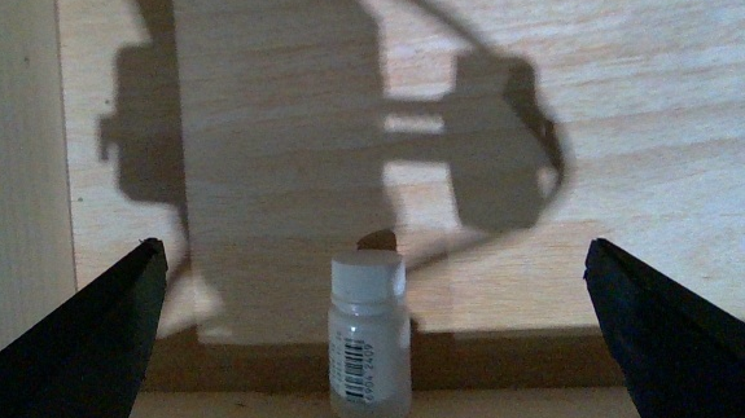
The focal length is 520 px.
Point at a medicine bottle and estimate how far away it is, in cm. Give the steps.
Position in the image: (369, 325)
Endpoints: (329, 339), (408, 339)
Size in pixels = 408 − 329 = 79 px
Physical size ≈ 2.8 cm
Distance = focal length × physical size / size in pixels = 520 × 2.8 / 79 = 18.4 cm
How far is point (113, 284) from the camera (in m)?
0.085
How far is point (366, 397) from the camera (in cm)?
17.6
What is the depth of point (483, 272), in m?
0.198
